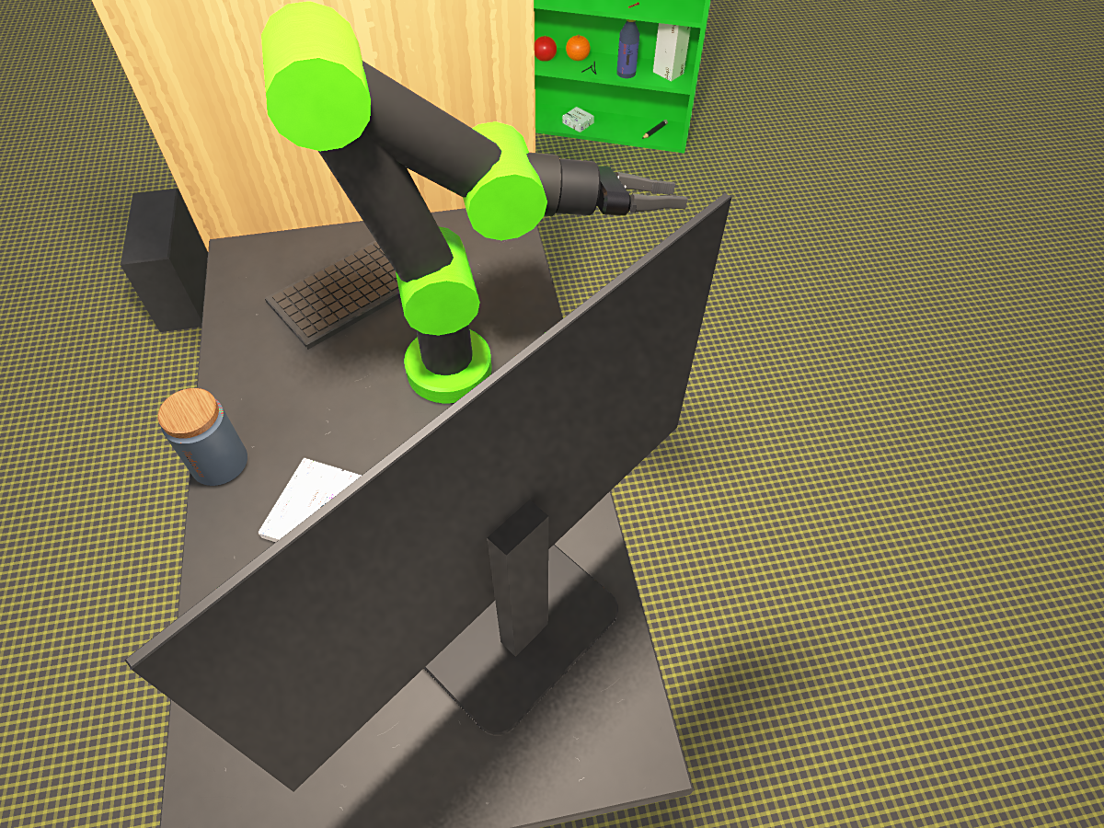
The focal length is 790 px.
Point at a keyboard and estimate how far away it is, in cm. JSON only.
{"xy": [337, 295], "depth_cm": 125.2}
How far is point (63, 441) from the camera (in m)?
1.992
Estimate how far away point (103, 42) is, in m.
3.088
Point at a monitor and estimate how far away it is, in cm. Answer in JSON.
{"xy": [452, 538], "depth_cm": 66.1}
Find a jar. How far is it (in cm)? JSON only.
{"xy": [202, 436], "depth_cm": 98.1}
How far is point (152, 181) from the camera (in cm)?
259.3
